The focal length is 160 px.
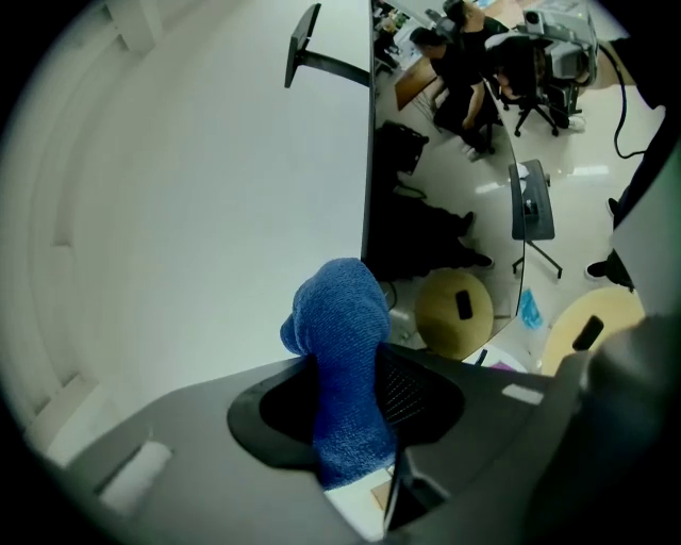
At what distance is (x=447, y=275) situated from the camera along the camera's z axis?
95.0 cm

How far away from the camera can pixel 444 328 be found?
2.963 ft

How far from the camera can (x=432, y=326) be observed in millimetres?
968

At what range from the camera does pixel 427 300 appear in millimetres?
1020

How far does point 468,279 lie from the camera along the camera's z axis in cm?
83.1

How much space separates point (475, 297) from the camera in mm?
795
